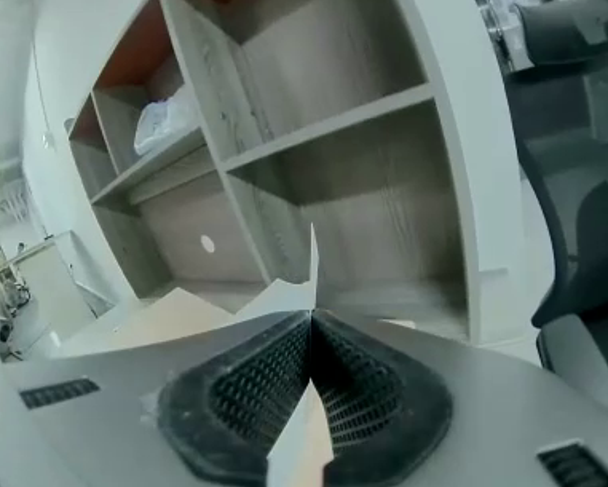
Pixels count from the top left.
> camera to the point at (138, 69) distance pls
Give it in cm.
36.5cm
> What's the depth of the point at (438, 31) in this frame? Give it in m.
0.198m
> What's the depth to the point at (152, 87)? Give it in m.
0.434m
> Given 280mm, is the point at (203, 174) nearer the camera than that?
no
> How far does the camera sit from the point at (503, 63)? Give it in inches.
64.7in
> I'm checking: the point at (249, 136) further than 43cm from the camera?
no
